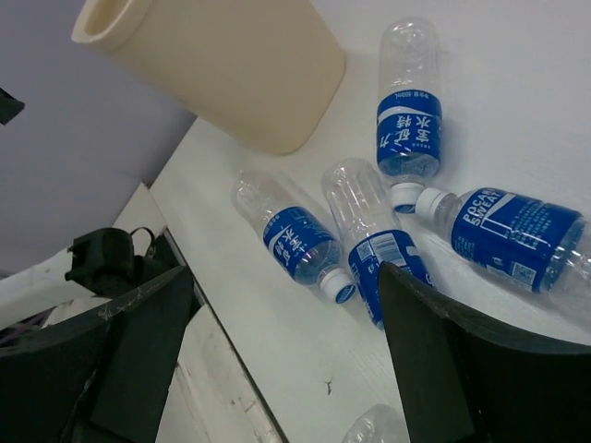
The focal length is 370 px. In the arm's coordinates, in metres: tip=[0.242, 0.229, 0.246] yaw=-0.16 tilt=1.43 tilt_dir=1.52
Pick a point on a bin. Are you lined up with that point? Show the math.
Bin: pixel (222, 65)
Going straight down, the gripper lands at: (450, 351)
Offset right in the image ≈ -0.125 m
Offset up in the image ≈ 0.280 m
Image right, in the arm's axes = (cos(yaw), sin(yaw)) = (cos(-0.16), sin(-0.16)) = (0.987, -0.159)
Image up, in the arm's axes = (-sin(yaw), cos(yaw)) = (0.159, 0.987)
Move = offset right * image right + offset up * image up = -0.125 * (0.987, -0.159) + 0.280 * (0.159, 0.987) = (-0.079, 0.296) m
Target = tip + move = (0.242, 0.229) + (-0.079, 0.296) = (0.163, 0.525) m
Length of the move = sqrt((-0.079)^2 + 0.296^2) = 0.306 m
Lined up (within 0.02 m)? 0.306 >= 0.02, so no
